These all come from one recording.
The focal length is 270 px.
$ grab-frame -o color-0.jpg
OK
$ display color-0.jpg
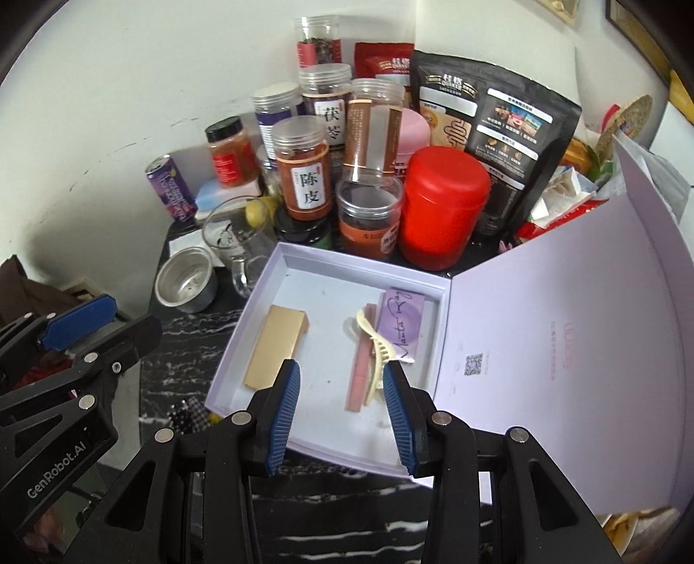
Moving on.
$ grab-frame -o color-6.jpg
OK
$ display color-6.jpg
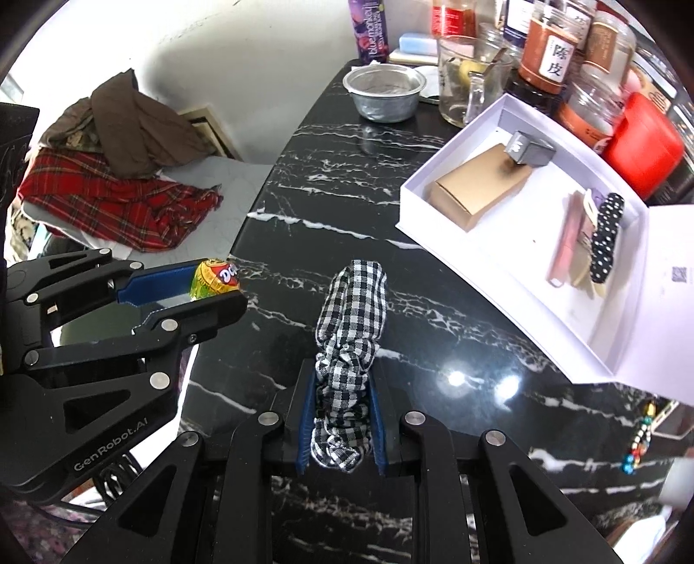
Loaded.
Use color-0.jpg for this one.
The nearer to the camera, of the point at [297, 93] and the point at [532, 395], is the point at [532, 395].
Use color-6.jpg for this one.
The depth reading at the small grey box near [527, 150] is 160mm.
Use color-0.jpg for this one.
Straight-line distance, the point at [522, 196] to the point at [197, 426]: 482mm.
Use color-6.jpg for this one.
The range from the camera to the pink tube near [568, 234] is 186mm.
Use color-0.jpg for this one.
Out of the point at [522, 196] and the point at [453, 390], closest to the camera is the point at [453, 390].
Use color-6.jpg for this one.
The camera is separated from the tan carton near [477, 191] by 186mm.
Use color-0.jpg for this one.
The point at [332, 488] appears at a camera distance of 242mm.
